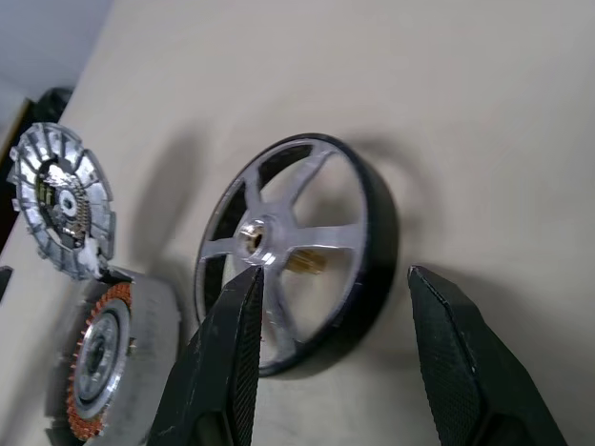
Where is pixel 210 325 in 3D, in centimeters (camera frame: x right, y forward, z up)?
(-1.7, 7.4, -2.0)

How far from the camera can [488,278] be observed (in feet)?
0.32

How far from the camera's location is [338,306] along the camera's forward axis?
0.10 m

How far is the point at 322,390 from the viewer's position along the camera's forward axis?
0.12 m

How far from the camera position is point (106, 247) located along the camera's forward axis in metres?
0.20

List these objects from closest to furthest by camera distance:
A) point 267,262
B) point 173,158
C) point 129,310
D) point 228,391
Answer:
point 228,391 < point 267,262 < point 129,310 < point 173,158

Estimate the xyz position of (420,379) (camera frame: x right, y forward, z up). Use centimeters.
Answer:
(3.1, 9.4, -3.9)

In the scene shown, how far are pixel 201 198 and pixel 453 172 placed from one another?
0.487 feet

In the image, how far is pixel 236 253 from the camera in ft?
0.43

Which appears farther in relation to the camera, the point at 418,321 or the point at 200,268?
the point at 200,268

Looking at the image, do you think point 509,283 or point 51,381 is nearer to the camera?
point 509,283

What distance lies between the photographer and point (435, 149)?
0.12 meters

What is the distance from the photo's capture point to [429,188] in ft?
0.39

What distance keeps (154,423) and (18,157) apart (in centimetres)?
21.6

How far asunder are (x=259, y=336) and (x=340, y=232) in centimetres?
3.8

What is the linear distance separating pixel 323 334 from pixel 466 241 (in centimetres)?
4.8

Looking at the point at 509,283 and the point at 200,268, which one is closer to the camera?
the point at 509,283

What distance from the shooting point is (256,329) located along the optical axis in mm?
84

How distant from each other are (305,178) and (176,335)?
10.8 cm

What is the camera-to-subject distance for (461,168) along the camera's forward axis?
0.377 feet

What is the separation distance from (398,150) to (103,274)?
0.547 ft

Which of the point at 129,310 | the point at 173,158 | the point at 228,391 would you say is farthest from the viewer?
the point at 173,158

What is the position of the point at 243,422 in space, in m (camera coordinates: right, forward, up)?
(-0.010, 0.070, -0.037)
